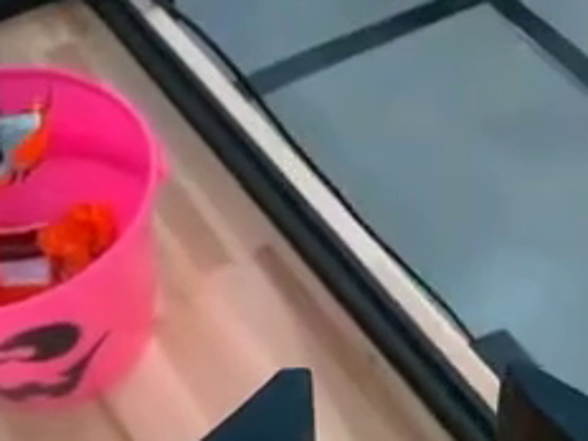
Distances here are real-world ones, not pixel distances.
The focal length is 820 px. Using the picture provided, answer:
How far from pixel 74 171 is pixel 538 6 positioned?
68.03 inches

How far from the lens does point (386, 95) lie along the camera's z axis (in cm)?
177.0

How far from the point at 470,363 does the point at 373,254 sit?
8.8 cm

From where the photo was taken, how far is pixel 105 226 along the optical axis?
44.1 cm

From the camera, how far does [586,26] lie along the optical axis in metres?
1.913

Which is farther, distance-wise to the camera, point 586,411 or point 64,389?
point 64,389

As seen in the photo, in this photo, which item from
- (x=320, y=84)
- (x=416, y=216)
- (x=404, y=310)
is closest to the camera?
(x=404, y=310)

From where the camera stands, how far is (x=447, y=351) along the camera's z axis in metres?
0.431

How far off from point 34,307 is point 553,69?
5.493 ft

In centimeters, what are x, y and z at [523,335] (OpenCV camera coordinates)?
(39.7, 19.9, 139.4)

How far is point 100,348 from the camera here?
397 mm

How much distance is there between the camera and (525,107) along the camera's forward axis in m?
1.748

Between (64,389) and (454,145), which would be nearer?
(64,389)

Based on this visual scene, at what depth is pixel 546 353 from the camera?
1.371 metres

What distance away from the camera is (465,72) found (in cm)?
181.7

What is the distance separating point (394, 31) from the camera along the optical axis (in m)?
1.900

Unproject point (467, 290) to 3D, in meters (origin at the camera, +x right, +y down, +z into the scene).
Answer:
(0.312, 0.125, 1.457)

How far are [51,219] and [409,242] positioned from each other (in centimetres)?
111.3

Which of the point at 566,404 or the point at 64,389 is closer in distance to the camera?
the point at 566,404

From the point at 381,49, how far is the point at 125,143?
150.4cm

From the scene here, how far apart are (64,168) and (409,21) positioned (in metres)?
1.584

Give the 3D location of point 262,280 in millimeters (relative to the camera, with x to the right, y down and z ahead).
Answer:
(-17, 35, 476)

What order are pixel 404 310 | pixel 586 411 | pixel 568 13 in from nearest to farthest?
pixel 586 411 → pixel 404 310 → pixel 568 13
